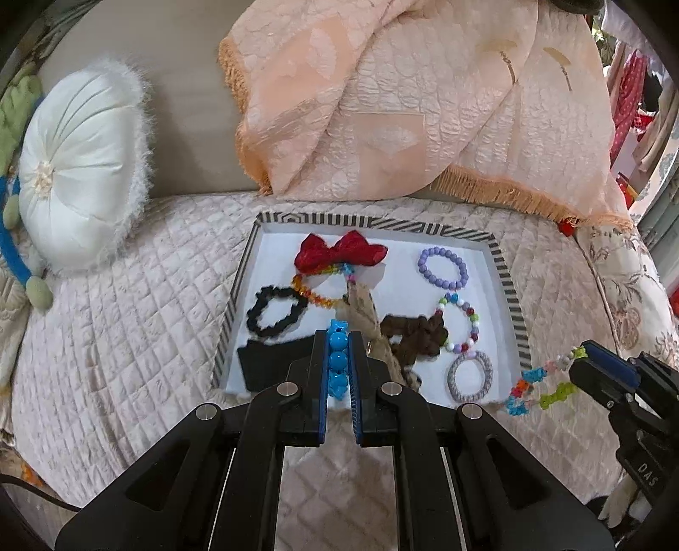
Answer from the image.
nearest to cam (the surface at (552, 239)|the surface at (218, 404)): the surface at (218, 404)
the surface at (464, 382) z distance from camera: 24.3cm
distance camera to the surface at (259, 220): 32.6cm
